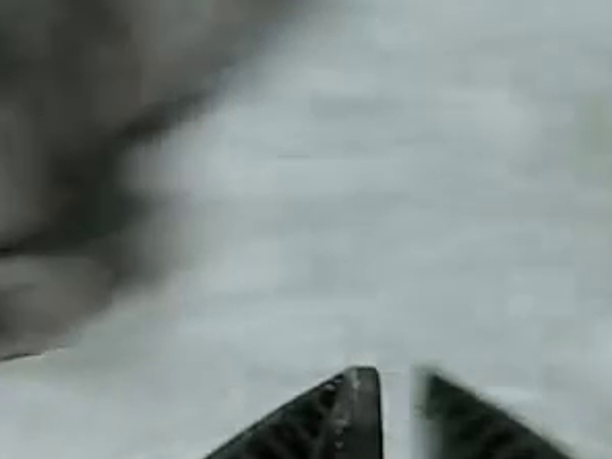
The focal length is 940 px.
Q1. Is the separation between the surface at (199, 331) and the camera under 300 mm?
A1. yep

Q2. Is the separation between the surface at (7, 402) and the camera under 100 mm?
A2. nope

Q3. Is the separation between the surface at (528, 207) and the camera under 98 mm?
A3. nope

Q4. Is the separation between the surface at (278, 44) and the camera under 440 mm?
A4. yep

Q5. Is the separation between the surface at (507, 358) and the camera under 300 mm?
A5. yep

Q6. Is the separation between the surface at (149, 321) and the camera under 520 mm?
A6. yep

